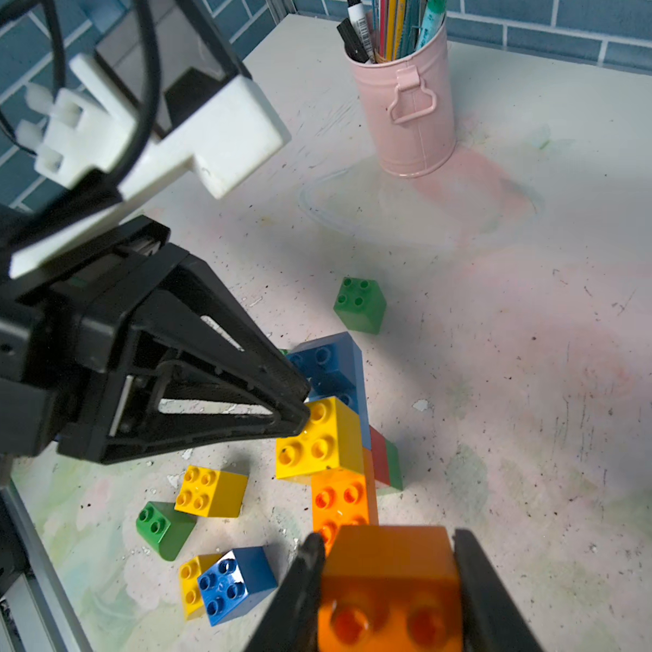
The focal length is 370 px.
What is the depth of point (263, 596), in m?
0.27
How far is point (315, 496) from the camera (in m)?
0.18
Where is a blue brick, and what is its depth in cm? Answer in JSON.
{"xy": [236, 582], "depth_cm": 24.9}
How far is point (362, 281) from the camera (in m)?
0.32
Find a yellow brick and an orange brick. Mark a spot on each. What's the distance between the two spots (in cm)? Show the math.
Yellow brick: at (210, 496), depth ≈ 28.2 cm
Orange brick: at (392, 596), depth ≈ 7.3 cm
Difference in the image plane ≈ 14.9 cm
Depth difference = 28.2 − 7.3 = 20.9 cm
Distance = √(difference in the image plane² + depth difference²) = √(14.9² + 20.9²) = 25.7 cm
